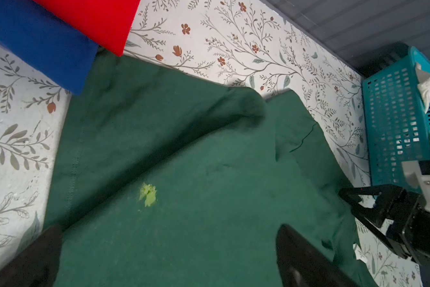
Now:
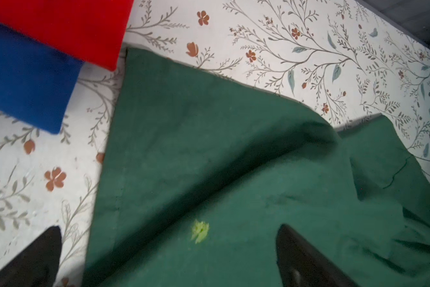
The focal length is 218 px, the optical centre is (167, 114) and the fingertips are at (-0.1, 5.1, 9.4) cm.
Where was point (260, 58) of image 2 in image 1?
[228, 63]
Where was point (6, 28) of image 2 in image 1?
[51, 14]
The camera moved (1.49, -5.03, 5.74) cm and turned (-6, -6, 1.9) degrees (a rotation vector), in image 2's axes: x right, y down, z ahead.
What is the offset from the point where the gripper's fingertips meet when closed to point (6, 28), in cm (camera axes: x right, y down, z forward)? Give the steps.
Same point in image 1: (51, 14)
Lens distortion: small
With the camera's turn undone = (51, 14) rotated by (6, 6, -1.9) degrees = (70, -6)
Shift in x = 70 − 6 = 64 px
Pixels from centre = 70 − 167 = -97 px
Depth = (focal length × move right − pixels from centre × move ahead) ÷ shift = (218 × 1.49 − (-97) × 5.74) ÷ 64 = (324.82 − (-556.78)) ÷ 64 = 881.6 ÷ 64 = 13.8 cm
Right of the camera ≈ -10.2 cm
Down from the camera ≈ -5.1 cm
Offset = (right, down, depth) − fingertips = (-10.2, -5.1, 13.8) − (-0.1, 5.1, 9.4) = (-10.1, -10.2, 4.4) cm
Between the fingers? no
